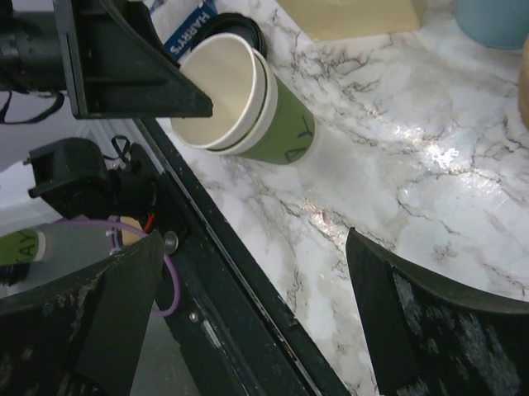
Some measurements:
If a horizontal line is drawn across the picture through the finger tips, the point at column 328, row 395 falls below it.
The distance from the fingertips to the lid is 13.1 inches.
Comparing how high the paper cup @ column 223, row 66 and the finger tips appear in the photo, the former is higher.
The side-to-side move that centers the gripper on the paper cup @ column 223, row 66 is 1.0 inches left.
